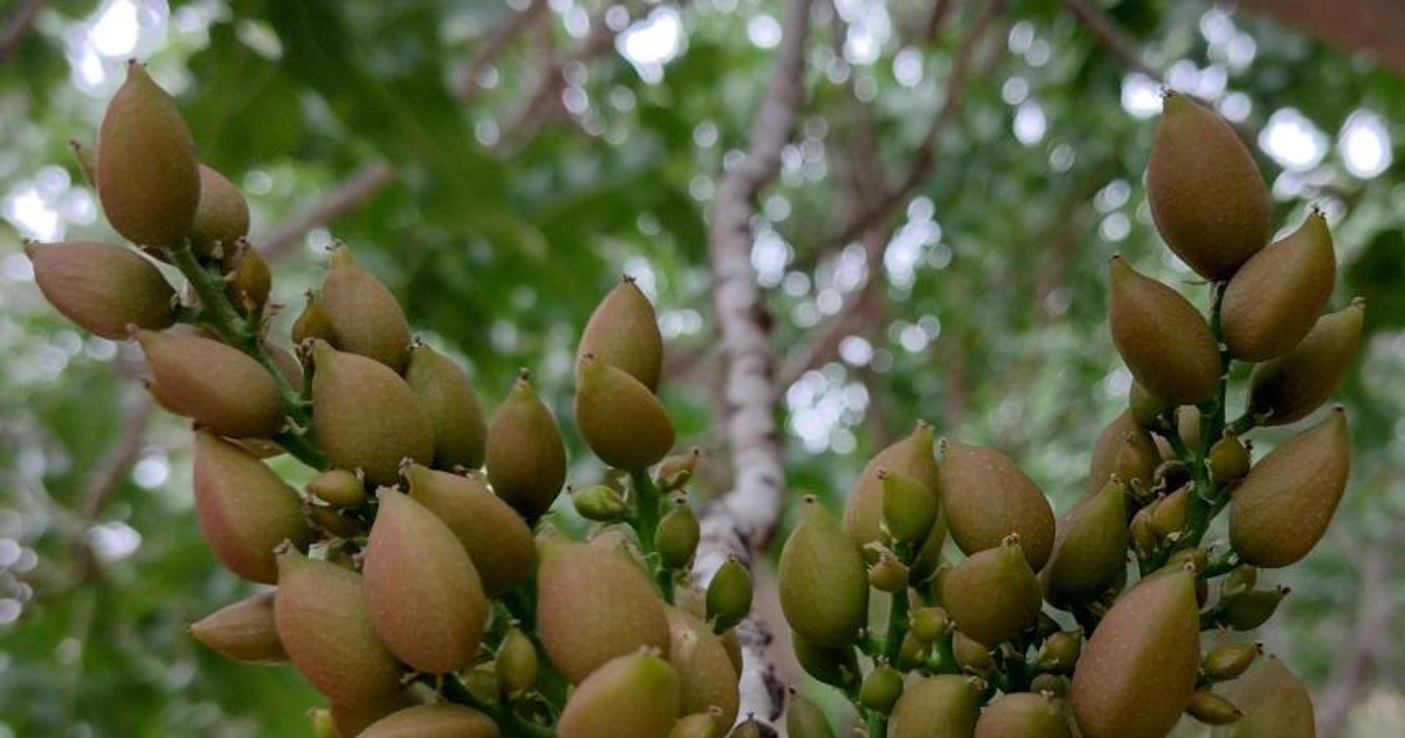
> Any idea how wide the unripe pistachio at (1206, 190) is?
About 1.1 cm.
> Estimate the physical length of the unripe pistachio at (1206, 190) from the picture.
1.9 cm or so.
